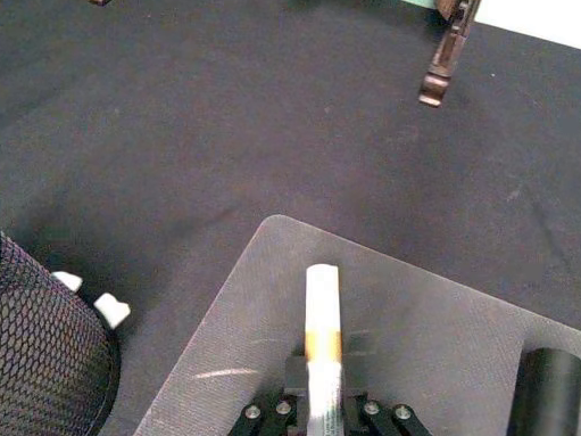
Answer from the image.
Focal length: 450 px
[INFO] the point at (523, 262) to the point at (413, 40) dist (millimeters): 173
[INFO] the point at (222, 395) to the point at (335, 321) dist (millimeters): 54
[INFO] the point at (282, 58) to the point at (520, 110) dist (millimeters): 152
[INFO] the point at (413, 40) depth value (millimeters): 305
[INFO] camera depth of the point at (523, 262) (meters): 0.21
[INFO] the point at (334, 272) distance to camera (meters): 0.20
